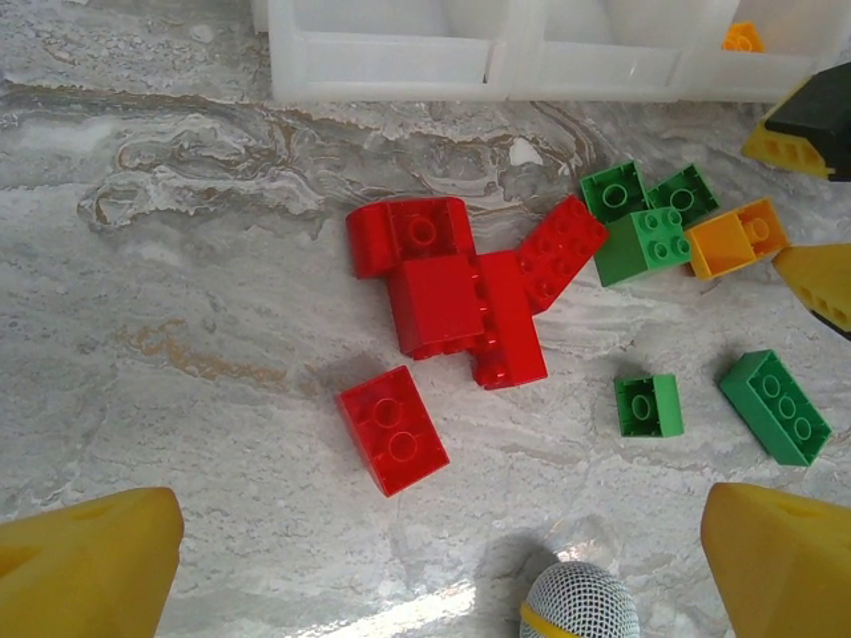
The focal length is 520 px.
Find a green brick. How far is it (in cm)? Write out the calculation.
Location: (761, 388)
Edges: (739, 360), (813, 459)
Apparent span = sqrt((813 - 739)^2 + (459 - 360)^2) = 124 px
Real span: about 6.9 cm
Distance = focal length * real span / apparent span = 520 * 6.9 / 124 = 28.9 cm
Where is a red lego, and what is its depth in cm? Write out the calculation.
Location: (388, 422)
Edges: (370, 381), (416, 481)
Apparent span = sqrt((416 - 370)^2 + (481 - 381)^2) = 110 px
Real span: about 4.7 cm
Distance = focal length * real span / apparent span = 520 * 4.7 / 110 = 22.2 cm
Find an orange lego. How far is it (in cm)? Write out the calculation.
Location: (742, 235)
Edges: (723, 214), (745, 265)
Apparent span = sqrt((745 - 723)^2 + (265 - 214)^2) = 56 px
Real span: about 3.2 cm
Distance = focal length * real span / apparent span = 520 * 3.2 / 56 = 29.7 cm
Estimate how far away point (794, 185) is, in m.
0.379
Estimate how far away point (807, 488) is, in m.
0.325
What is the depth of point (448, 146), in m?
0.288
